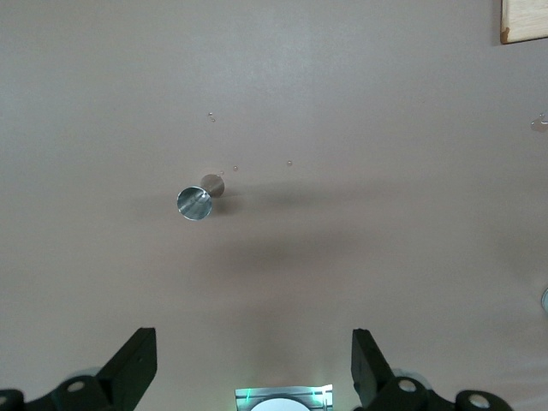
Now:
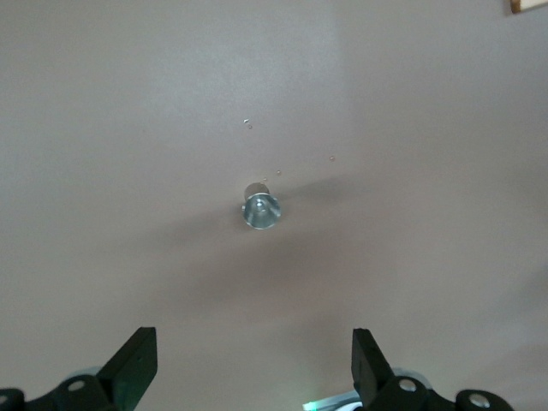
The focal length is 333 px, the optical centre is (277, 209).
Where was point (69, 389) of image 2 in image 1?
on the gripper
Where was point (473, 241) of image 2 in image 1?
[425, 269]
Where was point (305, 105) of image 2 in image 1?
[269, 107]
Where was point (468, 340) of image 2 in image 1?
[406, 364]
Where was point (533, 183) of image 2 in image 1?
[499, 222]
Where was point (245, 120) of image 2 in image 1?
[209, 113]
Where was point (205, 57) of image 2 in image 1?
[178, 47]
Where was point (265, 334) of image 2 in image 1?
[205, 317]
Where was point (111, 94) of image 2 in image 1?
[89, 71]
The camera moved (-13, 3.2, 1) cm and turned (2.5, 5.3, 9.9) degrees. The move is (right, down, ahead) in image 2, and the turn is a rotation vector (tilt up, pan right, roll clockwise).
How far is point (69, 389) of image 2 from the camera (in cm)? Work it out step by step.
In image 1: it moves with the camera, so can't triangulate
Estimated depth ~ 10.2 cm
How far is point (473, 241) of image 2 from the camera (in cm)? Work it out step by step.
In image 1: (425, 269)
Lens distortion: small
Without the rotation = (425, 269) rotated by (-2.5, -5.3, -9.9) degrees = (399, 259)
Shift in x = 399 - 473 = -74 px
Pixels from centre = 399 - 277 = 122 px
Depth = (focal length * move right - pixels from centre * move ahead) / shift = (333 * (-13) - 122 * 1) / (-74) = (-4329 - 122) / (-74) = -4451 / (-74) = 60.1 cm
